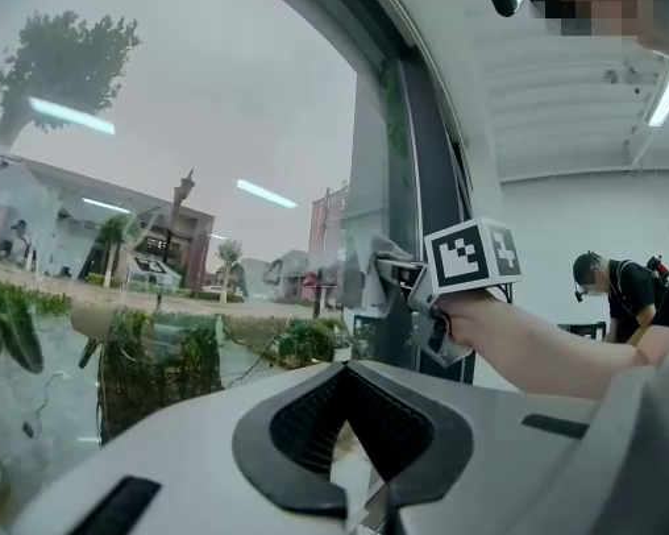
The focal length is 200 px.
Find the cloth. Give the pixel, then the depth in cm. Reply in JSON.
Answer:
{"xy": [387, 252], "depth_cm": 30.8}

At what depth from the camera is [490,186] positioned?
1.184 metres

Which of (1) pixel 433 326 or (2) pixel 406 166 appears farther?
(2) pixel 406 166

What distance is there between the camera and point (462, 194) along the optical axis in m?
0.939

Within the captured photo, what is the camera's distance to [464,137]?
1257mm

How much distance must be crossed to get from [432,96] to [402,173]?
1.387 ft

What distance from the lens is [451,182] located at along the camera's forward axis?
53.7 cm

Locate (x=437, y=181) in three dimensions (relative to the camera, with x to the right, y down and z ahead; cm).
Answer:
(32.9, -27.7, 56.2)

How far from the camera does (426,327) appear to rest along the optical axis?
0.686 ft

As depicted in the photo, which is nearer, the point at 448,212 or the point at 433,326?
the point at 433,326

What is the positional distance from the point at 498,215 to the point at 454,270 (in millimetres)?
1481

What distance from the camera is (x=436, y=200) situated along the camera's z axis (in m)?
0.557

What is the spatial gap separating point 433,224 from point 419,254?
0.104 metres

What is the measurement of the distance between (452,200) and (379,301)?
44.2 centimetres

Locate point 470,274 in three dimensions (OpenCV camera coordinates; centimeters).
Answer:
(11.7, 0.6, 15.1)

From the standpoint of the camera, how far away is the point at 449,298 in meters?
0.185

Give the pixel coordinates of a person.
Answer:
(606, 289)

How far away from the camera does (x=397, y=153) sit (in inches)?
26.11
